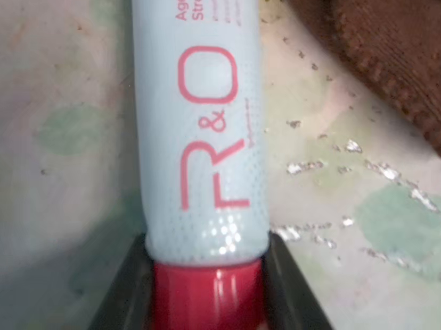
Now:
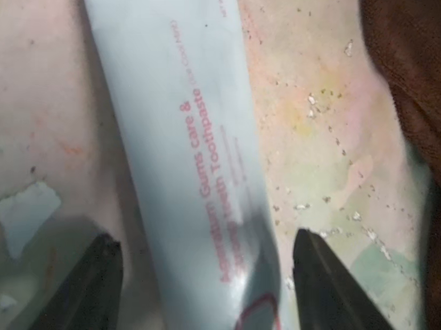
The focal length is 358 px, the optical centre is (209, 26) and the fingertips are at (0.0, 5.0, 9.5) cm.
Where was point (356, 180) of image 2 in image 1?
[344, 100]
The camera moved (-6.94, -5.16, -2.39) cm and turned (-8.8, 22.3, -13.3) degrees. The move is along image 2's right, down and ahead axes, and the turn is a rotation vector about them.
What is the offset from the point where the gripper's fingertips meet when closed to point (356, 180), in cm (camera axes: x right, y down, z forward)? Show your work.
Match in image 1: (344, 100)
Lens distortion: small
Corrected for the turn = (344, 100) rotated by (8.8, -22.3, 13.3) degrees = (186, 52)
Disparity in x = 186 − 356 = -170 px
Pixels from centre = 186 − 209 = -23 px
Depth = (focal length × move right − pixels from centre × move ahead) ÷ disparity = (358 × (-6.94) − (-23) × (-2.39)) ÷ (-170) = (-2484.52 − 54.97) ÷ (-170) = -2539.49 ÷ (-170) = 14.9 cm
Right of the camera ≈ 6.1 cm
Down from the camera ≈ 6.0 cm
From the fingertips = (right, down, depth) − fingertips = (6.1, 6.0, 14.9) − (0.0, 5.0, 9.5) = (6.1, 1.0, 5.4) cm
Would the fingertips close on that exact spot? no
